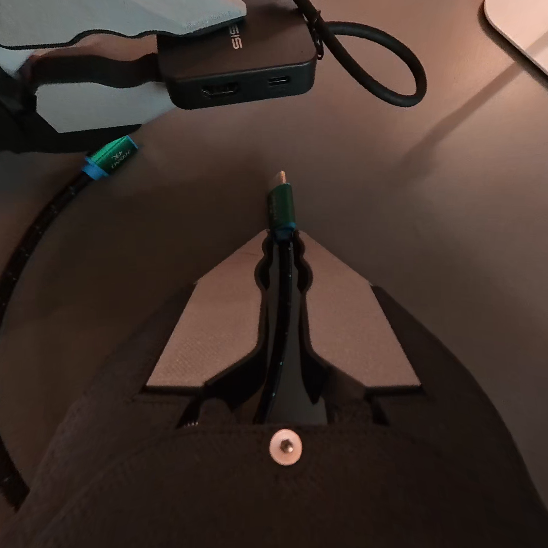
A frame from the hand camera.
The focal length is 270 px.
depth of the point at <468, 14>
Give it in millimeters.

184 mm

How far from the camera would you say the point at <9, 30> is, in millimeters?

96 mm

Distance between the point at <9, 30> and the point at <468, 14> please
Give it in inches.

10.8 in

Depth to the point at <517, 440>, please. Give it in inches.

5.3 in

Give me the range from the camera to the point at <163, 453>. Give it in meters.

0.052 m

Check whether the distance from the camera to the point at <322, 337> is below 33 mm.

no

